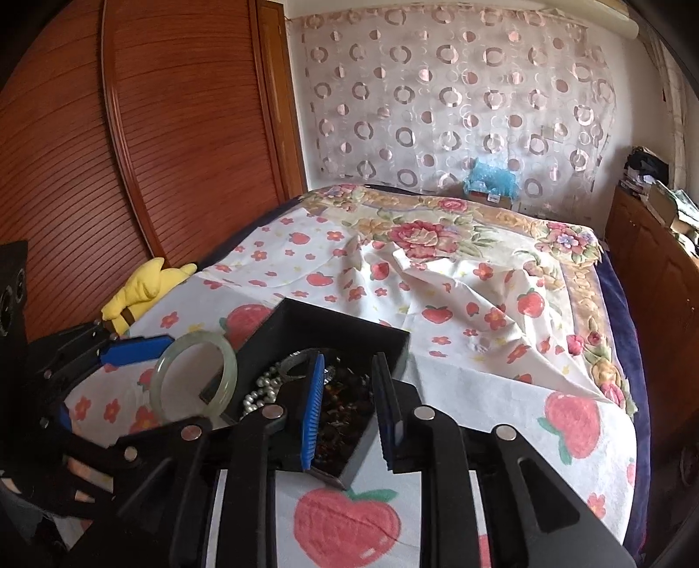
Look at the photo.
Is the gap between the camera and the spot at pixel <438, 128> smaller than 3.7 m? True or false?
true

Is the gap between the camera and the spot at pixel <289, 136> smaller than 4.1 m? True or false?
true

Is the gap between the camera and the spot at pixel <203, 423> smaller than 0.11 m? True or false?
true

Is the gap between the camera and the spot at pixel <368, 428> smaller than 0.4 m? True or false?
true

